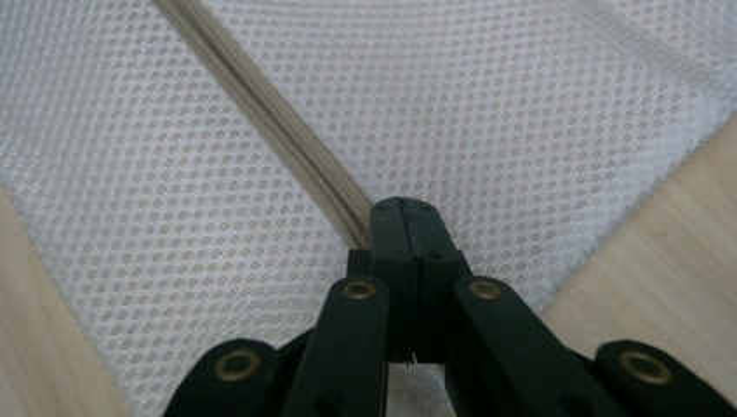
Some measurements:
In this picture, how far from the camera is pixel (327,263), in centimeters? Round it. Tell me briefly. Roughly 10 centimetres.
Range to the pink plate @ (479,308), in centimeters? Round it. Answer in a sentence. I can't answer that: there isn't a pink plate in the photo.
